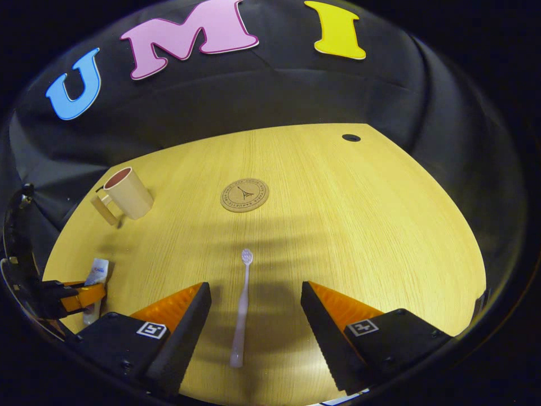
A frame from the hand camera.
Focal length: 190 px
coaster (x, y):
(244, 195)
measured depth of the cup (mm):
273
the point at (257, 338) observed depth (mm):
153
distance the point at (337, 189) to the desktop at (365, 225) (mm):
96
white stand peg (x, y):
Not in view
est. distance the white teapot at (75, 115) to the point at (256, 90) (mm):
Not found
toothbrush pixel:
(242, 307)
